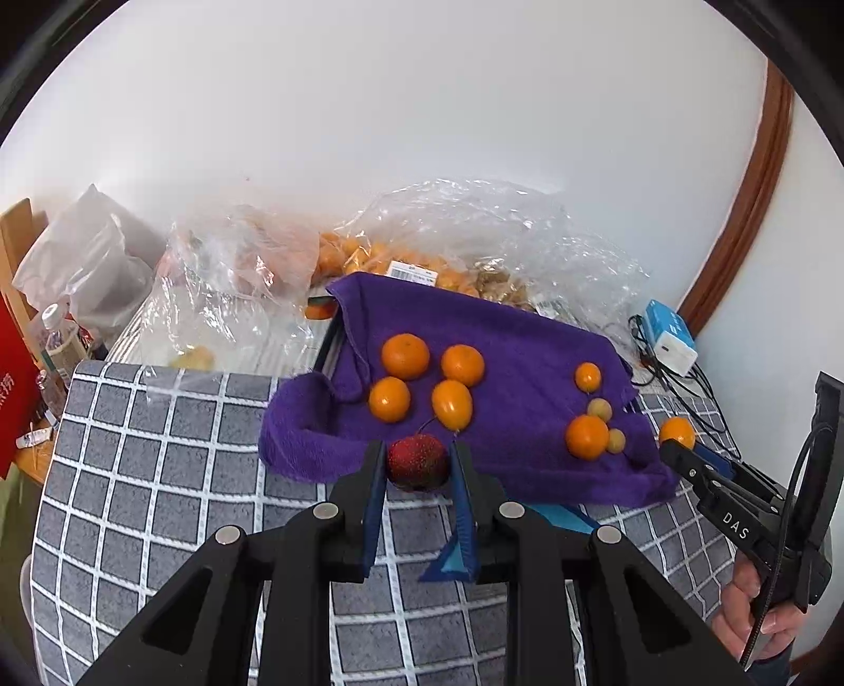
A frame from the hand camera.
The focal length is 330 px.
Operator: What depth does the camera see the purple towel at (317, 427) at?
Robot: 20.4 cm
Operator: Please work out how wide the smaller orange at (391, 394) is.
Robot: 3.1 cm
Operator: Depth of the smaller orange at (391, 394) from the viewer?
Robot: 23.6 cm
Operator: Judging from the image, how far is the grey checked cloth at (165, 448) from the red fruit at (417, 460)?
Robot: 20.1 cm
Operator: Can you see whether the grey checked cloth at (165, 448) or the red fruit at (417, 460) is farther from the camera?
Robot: the grey checked cloth
